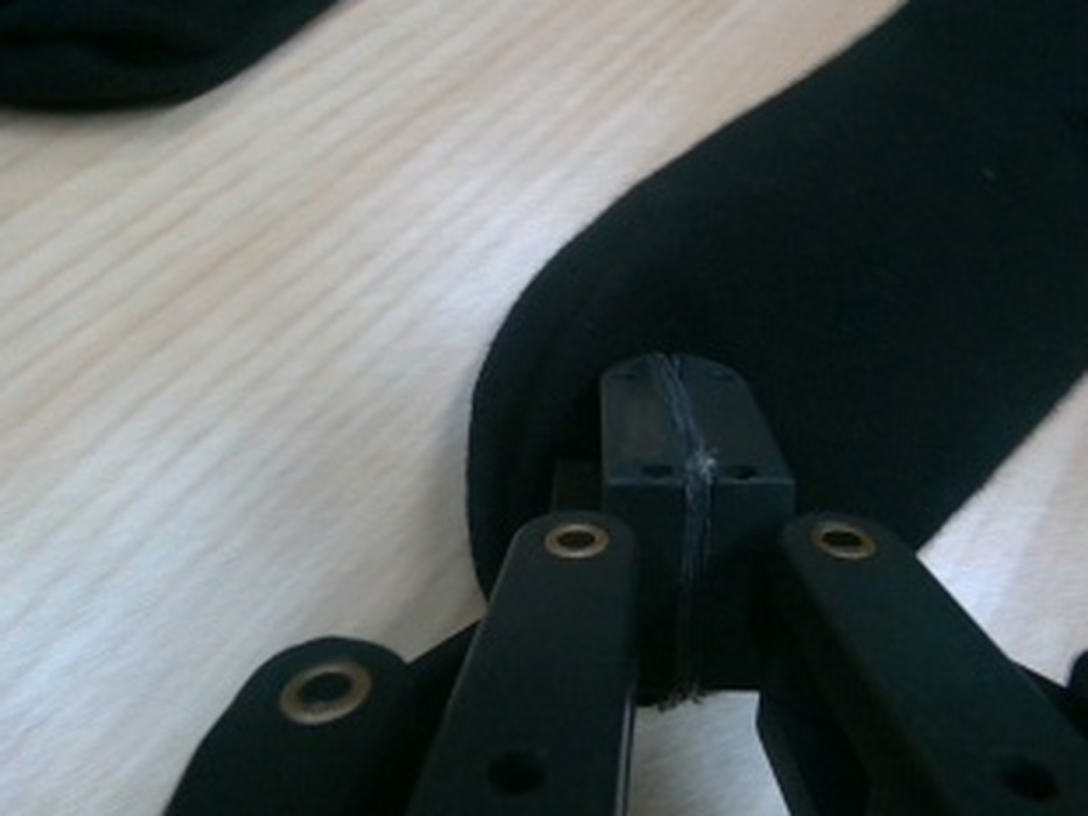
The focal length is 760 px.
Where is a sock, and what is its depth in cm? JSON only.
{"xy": [907, 246], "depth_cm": 12.4}
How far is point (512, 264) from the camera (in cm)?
12.8
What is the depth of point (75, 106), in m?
0.132
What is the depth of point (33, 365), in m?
0.110
